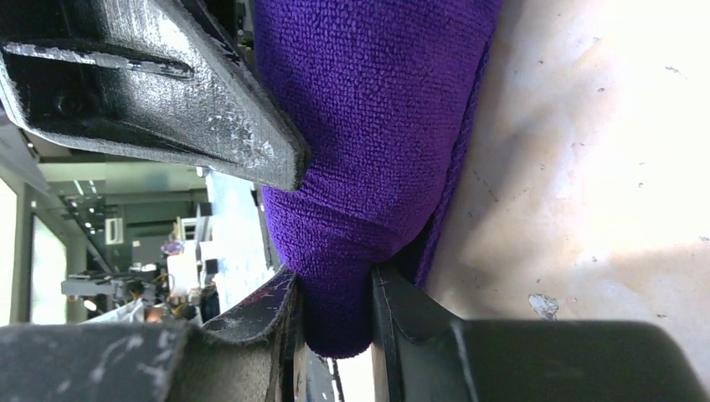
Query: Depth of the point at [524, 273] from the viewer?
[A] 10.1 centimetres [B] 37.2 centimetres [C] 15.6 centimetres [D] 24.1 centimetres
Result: [A]
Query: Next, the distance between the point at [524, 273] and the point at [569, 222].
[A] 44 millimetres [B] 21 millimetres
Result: [B]
